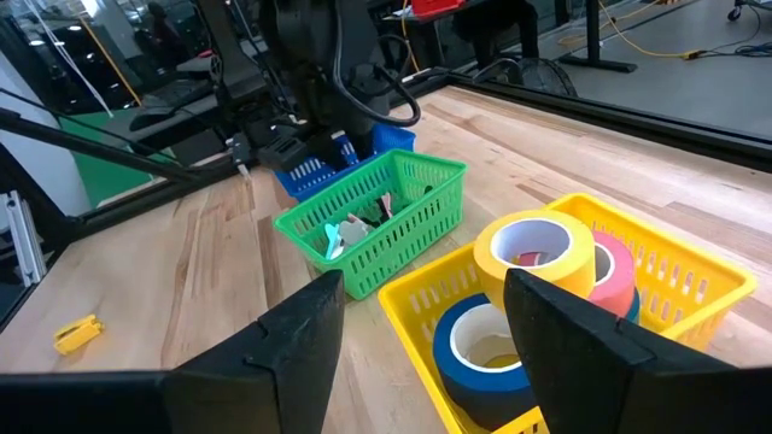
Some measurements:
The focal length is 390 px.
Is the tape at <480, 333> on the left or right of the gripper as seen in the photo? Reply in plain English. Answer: The lateral correction needed for the tape at <480, 333> is to the right.
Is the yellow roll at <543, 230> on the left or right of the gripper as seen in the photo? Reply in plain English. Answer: The lateral correction needed for the yellow roll at <543, 230> is to the right.
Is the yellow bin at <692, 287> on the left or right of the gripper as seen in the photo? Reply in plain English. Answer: The lateral correction needed for the yellow bin at <692, 287> is to the right.
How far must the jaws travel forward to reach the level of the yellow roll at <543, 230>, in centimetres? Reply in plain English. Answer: For the fingertips to be even with the yellow roll at <543, 230>, the arm must advance 10.8 centimetres.
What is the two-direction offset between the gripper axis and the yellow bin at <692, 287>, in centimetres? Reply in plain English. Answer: The sideways and vertical offset from the gripper's axis to the yellow bin at <692, 287> is 14.3 centimetres to the right and 4.8 centimetres down.
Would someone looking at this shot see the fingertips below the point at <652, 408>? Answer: No.
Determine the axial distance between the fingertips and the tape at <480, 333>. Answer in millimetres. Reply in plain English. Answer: Along where the gripper points, the separation between its tips and the tape at <480, 333> is 80 millimetres.
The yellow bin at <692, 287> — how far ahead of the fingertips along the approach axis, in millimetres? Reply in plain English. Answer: The approach depth from the fingertips to the yellow bin at <692, 287> is about 78 millimetres.
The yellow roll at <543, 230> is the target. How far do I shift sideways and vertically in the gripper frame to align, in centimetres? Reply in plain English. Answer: In the gripper's frame, pointing the fingers straight at the yellow roll at <543, 230> calls for a shift of 7.4 centimetres to the right and 2.8 centimetres down.
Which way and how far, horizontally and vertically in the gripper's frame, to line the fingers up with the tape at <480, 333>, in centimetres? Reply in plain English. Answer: To line the gripper up with the tape at <480, 333> in its own frame, it should move 3.6 centimetres to the right and 7.7 centimetres down.
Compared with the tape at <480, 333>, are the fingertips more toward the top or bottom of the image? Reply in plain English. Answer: The fingertips are closer to the top edge than the tape at <480, 333>.
